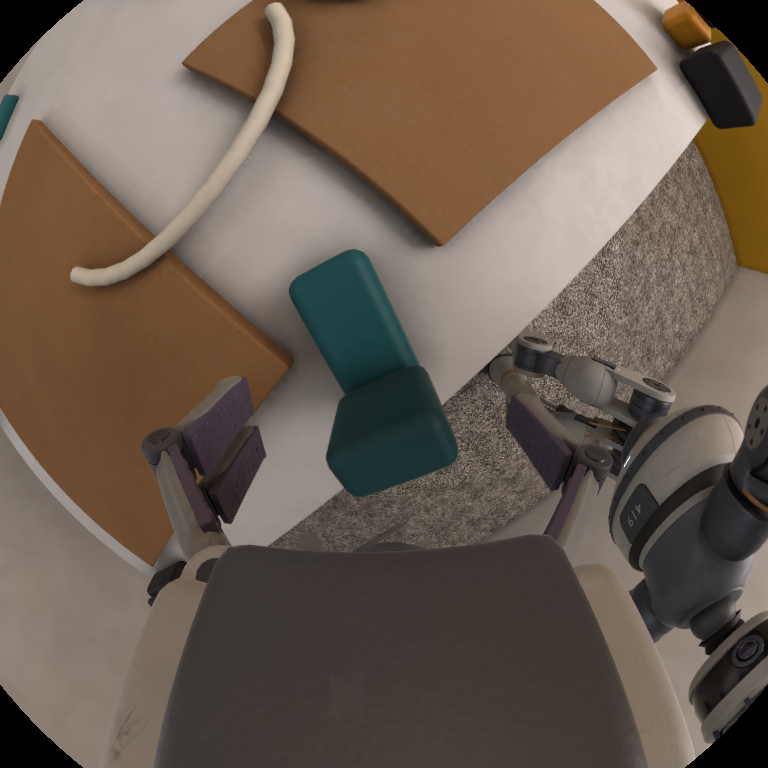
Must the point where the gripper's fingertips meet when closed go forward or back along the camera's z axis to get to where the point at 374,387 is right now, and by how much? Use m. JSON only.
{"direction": "forward", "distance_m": 0.121}

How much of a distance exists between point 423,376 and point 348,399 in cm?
6.9

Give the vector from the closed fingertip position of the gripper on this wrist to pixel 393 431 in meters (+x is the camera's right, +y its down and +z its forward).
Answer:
(0.007, 0.016, 0.053)

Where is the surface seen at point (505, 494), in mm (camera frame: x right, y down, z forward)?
(669, 608, 1447)

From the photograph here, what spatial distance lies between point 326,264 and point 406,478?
0.184 m

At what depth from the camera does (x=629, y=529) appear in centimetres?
30.6

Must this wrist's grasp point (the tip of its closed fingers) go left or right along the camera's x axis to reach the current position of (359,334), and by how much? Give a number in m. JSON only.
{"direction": "left", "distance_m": 0.021}

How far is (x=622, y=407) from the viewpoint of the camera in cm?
51.8

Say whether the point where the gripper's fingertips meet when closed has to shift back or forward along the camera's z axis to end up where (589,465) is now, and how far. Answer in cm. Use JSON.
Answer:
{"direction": "back", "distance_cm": 5.4}

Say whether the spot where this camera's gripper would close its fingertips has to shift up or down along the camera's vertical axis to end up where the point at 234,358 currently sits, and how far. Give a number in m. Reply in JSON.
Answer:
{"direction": "up", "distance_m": 0.042}

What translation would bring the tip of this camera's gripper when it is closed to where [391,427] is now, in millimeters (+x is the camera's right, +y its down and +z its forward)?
(5, 13, 56)

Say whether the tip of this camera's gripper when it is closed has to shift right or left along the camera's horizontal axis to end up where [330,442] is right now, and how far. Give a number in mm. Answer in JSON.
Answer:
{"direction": "left", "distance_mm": 38}

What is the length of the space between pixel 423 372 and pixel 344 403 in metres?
0.073

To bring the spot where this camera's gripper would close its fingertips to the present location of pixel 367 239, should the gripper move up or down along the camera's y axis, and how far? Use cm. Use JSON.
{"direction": "up", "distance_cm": 16.2}

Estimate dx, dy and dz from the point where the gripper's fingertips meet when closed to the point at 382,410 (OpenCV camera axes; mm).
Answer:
(-1, 5, 79)

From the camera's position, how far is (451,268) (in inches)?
11.35

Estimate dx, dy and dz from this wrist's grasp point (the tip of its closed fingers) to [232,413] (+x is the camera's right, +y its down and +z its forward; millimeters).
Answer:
(-60, -3, -25)

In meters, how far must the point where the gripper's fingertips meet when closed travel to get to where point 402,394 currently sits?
0.088

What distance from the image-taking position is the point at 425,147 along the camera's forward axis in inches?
8.41

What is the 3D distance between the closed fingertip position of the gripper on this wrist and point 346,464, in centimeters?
7.4
